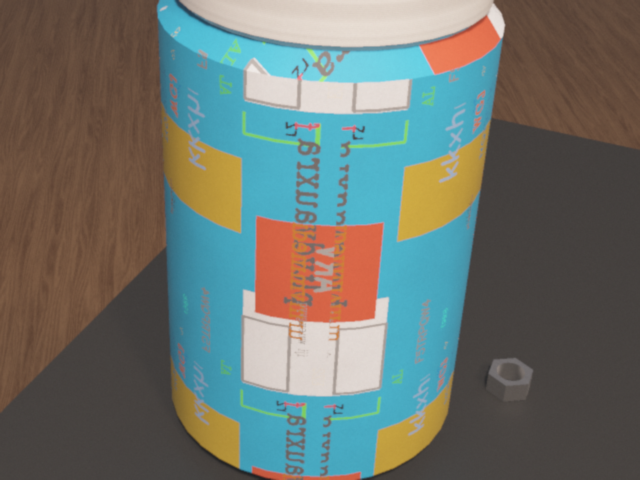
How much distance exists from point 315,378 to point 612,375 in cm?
12.3

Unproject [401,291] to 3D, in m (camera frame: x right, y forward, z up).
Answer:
(0.020, 0.271, -0.013)

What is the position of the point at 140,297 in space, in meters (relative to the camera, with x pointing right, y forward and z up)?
(-0.063, 0.379, -0.020)

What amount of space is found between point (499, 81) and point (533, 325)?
1.38 m

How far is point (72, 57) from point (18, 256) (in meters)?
0.56

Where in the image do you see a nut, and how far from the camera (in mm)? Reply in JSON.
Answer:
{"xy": [511, 373], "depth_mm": 349}

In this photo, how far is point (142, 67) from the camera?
5.541 feet

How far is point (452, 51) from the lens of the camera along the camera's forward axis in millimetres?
244

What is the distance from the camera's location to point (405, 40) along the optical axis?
0.773 ft

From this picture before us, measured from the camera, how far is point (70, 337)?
112.1cm

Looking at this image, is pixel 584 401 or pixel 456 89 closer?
pixel 456 89

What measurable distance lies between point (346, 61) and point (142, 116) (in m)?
1.35

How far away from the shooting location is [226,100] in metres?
0.24

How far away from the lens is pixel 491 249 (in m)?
0.41

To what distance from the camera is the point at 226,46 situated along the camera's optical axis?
0.790ft

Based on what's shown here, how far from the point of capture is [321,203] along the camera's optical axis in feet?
0.82

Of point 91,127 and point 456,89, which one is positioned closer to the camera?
point 456,89

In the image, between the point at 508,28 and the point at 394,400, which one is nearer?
the point at 394,400
